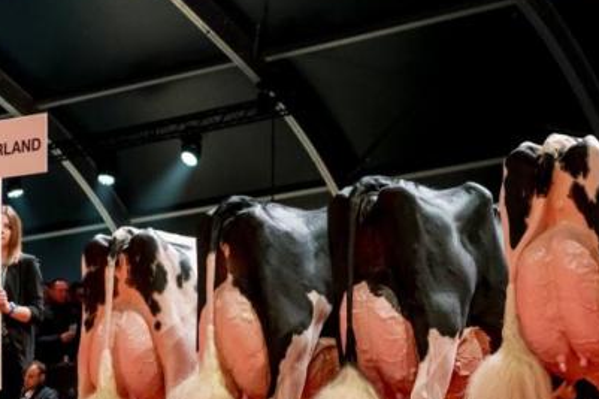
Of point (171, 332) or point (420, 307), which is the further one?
point (171, 332)

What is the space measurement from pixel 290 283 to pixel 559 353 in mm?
1838

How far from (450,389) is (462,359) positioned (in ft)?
0.74

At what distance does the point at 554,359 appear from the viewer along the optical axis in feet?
21.2

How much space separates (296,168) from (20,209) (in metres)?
4.61

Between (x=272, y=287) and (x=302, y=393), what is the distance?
0.67 metres

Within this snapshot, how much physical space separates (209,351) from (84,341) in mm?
1135

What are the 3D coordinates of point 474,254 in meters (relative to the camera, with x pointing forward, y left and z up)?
(7.43, -0.96, -0.31)

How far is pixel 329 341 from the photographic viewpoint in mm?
7845

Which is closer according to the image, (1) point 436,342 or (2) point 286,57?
(1) point 436,342

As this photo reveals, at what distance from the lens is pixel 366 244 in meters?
7.33

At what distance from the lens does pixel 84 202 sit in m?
18.5

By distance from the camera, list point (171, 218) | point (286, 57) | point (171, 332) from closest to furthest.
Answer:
point (171, 332) → point (286, 57) → point (171, 218)

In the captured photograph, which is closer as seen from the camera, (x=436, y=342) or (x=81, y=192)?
(x=436, y=342)

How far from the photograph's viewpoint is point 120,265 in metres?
8.53

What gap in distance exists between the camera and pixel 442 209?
734cm

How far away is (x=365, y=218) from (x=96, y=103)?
9.92 meters

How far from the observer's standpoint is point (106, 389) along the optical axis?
822cm

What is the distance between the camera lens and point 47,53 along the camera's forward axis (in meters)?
16.2

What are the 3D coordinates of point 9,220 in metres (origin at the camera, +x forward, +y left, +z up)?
(8.87, 1.86, -0.13)

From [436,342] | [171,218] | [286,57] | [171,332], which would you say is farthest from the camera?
[171,218]

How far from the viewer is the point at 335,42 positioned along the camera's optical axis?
14542 mm

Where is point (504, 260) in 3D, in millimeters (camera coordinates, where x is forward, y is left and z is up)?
(7553, -1148, -344)
